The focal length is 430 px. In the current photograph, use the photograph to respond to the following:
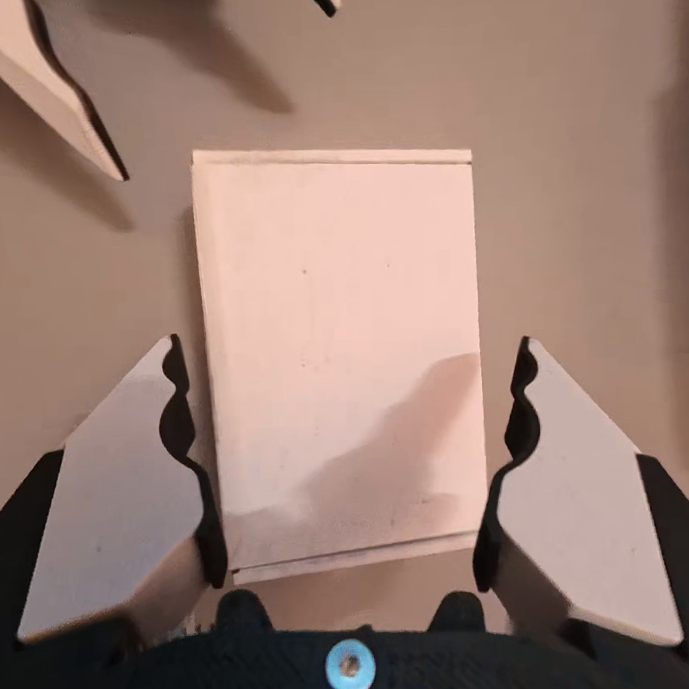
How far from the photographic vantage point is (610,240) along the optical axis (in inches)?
9.53

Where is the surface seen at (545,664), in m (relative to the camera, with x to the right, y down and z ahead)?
(0.024, 0.037, 0.048)

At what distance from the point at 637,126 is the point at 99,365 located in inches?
12.08

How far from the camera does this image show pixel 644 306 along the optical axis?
0.246 meters

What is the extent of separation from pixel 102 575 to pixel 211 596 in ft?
0.559

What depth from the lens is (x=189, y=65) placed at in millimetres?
202

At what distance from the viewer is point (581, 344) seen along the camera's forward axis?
0.786 ft

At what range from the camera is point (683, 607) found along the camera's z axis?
5.7 centimetres

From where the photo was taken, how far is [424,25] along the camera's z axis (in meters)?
0.221

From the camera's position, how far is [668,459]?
251 millimetres

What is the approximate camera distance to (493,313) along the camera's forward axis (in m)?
0.230

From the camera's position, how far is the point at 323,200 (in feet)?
0.519

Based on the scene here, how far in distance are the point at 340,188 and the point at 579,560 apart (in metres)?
0.136

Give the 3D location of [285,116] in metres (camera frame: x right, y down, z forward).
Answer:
(-0.027, -0.106, 0.210)

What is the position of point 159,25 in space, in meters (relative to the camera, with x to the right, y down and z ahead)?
(-0.081, -0.139, 0.199)

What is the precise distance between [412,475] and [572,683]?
0.393 ft
